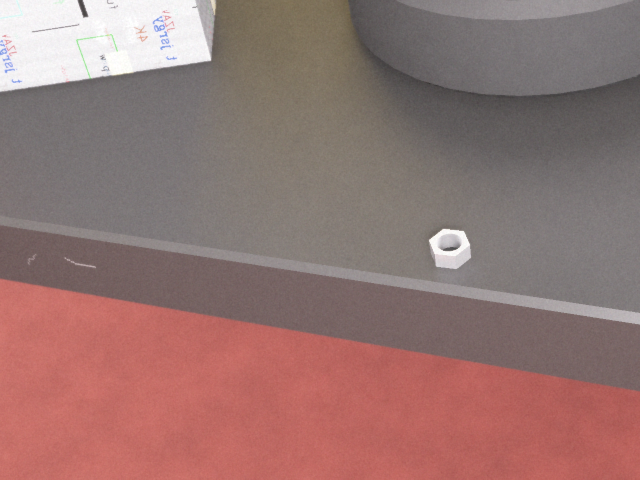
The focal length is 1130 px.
Question: Say the depth of the spot at (124,393). (Unit: centimeters)
Answer: 124.4 centimetres

Question: Say the depth of the spot at (513,47). (Unit: centimeters)
Answer: 33.1 centimetres

Question: Say the depth of the nut at (450,241). (Unit: centimeters)
Answer: 30.4 centimetres

Question: Say the depth of the spot at (137,28). (Unit: centimeters)
Answer: 38.0 centimetres

Question: Say the depth of the spot at (68,169). (Unit: centimeters)
Answer: 35.8 centimetres

Question: Say the depth of the spot at (597,70). (Unit: centimeters)
Answer: 33.6 centimetres

Question: The spot at (45,47): more than 80 centimetres from the lens or not?
Answer: No

